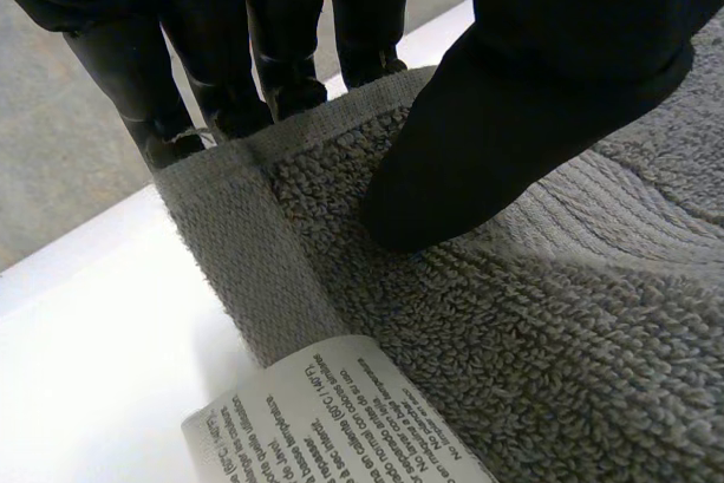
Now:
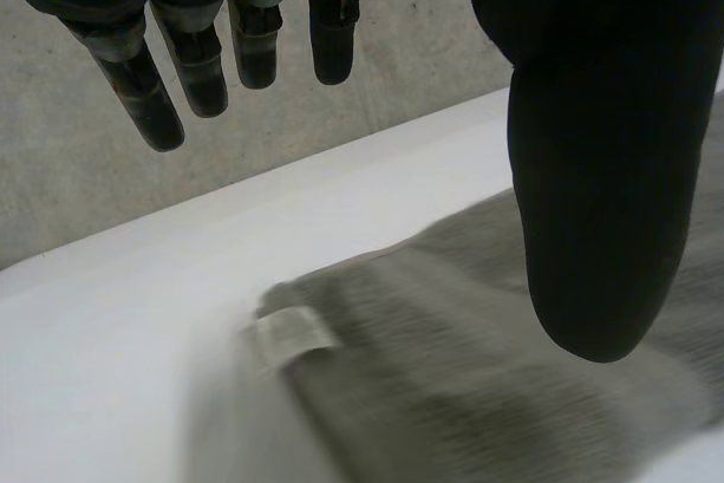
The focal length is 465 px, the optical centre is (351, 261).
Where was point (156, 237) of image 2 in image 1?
[136, 227]
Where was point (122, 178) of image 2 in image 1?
[74, 165]
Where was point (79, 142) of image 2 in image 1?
[9, 128]
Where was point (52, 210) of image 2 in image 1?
out of view
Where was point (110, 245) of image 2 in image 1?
[80, 247]
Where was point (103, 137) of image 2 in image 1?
[38, 117]
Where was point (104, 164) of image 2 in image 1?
[48, 151]
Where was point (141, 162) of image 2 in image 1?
[93, 141]
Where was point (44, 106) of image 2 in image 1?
out of view
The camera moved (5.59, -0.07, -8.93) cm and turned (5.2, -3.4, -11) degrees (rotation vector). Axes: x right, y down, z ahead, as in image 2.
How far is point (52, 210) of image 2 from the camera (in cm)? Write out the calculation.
Match in image 1: out of view, so can't triangulate
Depth ≈ 59.6 cm
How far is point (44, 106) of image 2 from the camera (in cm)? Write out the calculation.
Match in image 1: out of view, so can't triangulate
Depth ≈ 55.5 cm
